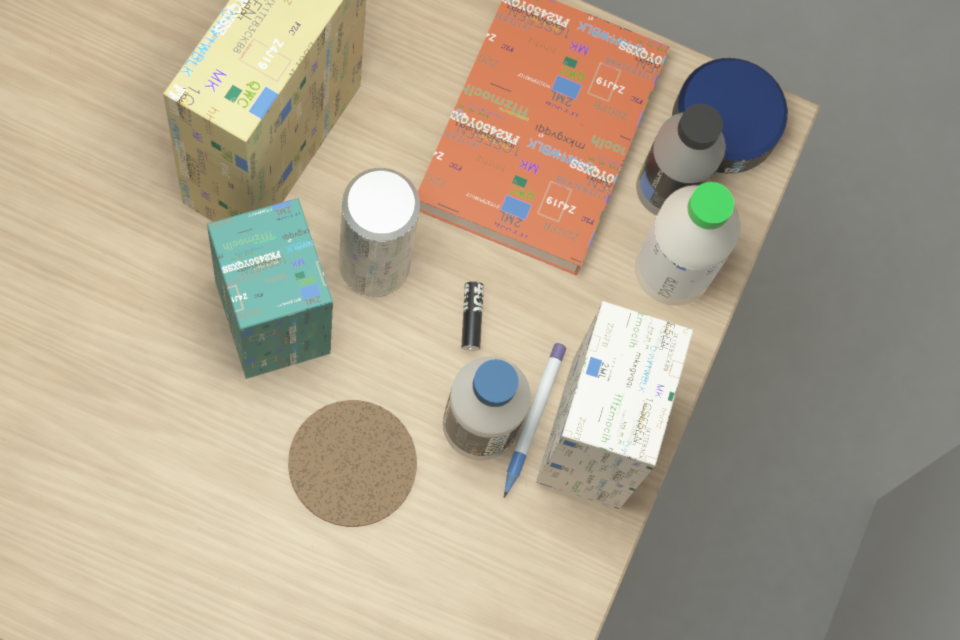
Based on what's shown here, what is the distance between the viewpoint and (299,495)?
1.331 metres

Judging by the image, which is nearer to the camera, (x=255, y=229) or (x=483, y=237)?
(x=255, y=229)

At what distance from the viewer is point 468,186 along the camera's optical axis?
1.391 meters

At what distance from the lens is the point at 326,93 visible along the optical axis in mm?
1334

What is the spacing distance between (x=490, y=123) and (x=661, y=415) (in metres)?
0.302

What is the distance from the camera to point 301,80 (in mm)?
1243

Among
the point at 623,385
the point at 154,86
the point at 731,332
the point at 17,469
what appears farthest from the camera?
the point at 731,332

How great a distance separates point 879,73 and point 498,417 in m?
1.392

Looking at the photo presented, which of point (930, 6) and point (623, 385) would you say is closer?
point (623, 385)

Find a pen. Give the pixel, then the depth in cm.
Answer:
(534,415), 135.8 cm

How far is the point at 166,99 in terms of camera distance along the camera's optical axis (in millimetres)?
1204

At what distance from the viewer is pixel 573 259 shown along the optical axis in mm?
1381

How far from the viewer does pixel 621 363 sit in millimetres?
1230

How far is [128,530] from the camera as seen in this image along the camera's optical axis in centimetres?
131.7

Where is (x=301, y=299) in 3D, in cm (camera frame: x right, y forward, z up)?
(-11.9, 124.4, 1.4)

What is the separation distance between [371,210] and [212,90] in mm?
137

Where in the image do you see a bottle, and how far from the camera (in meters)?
(681, 155), 1.328 meters

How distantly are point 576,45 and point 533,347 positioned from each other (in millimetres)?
239

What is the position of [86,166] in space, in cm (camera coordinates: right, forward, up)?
(-29.4, 139.3, 11.5)
